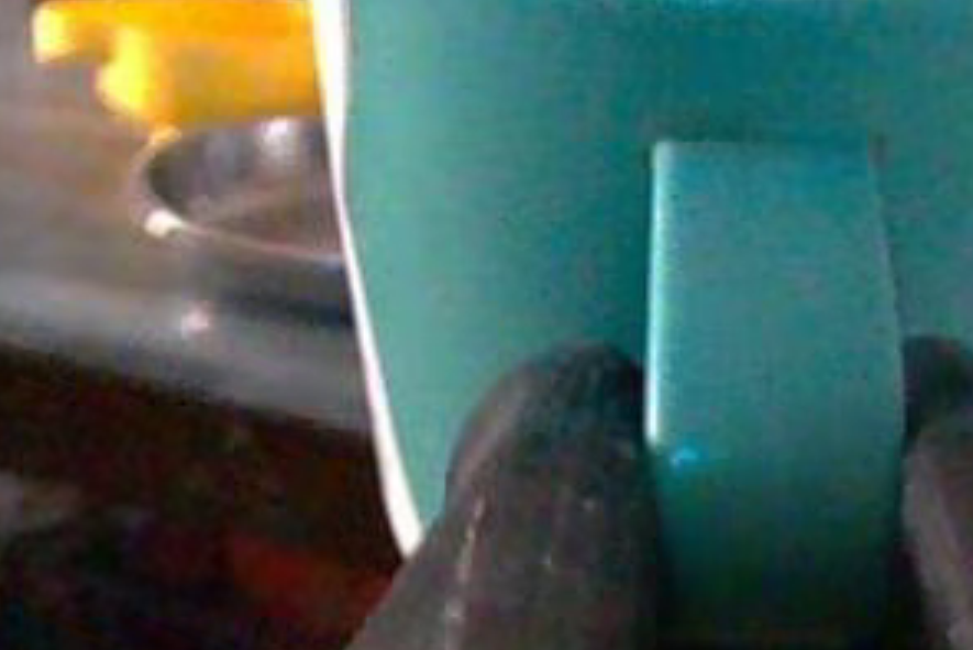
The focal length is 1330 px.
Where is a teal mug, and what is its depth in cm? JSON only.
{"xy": [747, 54], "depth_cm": 8.7}
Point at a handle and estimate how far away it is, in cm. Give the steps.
Pixel: (776, 400)
Opposite edges: (651, 397), (902, 397)
Size in the image = 902 - 651 = 251 px
Real size ≈ 1.4 cm
Depth = focal length * real size / size in the image = 1330 * 1.4 / 251 = 7.4 cm
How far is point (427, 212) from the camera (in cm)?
10.7
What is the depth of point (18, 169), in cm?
52.2
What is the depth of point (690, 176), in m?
0.09
